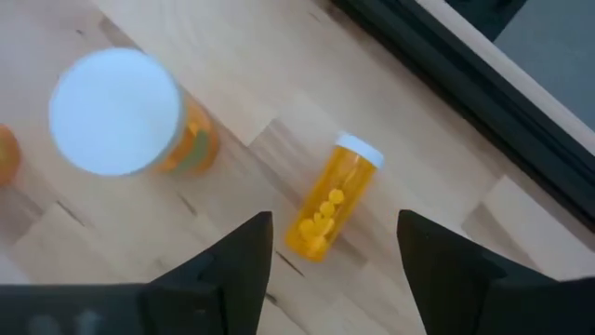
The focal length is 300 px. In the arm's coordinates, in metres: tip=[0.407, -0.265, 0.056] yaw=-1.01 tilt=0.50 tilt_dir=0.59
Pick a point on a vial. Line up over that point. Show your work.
Vial: pixel (356, 159)
Where the gripper would land: (323, 219)
Offset right in the image ≈ 0.017 m
Offset up in the image ≈ 0.031 m
Image right, in the arm's axes = (cos(yaw), sin(yaw)) = (cos(-1.01), sin(-1.01)) = (0.532, -0.847)
Image up, in the arm's axes = (-sin(yaw), cos(yaw)) = (0.847, 0.532)
Move = offset right * image right + offset up * image up = 0.017 * (0.532, -0.847) + 0.031 * (0.847, 0.532) = (0.035, 0.002) m
New position = tip + move = (0.407, -0.265) + (0.035, 0.002) = (0.442, -0.263) m
Distance to move = sqrt(0.035^2 + 0.002^2) = 0.035 m
Lined up to begin with (within 0.02 m)? 0.035 >= 0.02, so no
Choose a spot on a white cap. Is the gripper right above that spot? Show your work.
White cap: pixel (116, 102)
Where the gripper would land: (323, 219)
Offset right in the image ≈ -0.075 m
Offset up in the image ≈ 0.042 m
Image right, in the arm's axes = (cos(yaw), sin(yaw)) = (cos(-1.01), sin(-1.01)) = (0.532, -0.847)
Image up, in the arm's axes = (-sin(yaw), cos(yaw)) = (0.847, 0.532)
Move = offset right * image right + offset up * image up = -0.075 * (0.532, -0.847) + 0.042 * (0.847, 0.532) = (-0.004, 0.086) m
New position = tip + move = (0.407, -0.265) + (-0.004, 0.086) = (0.403, -0.179) m
Distance to move = sqrt((-0.004)^2 + 0.086^2) = 0.086 m
Lined up (within 0.02 m)? 0.086 >= 0.02, so no
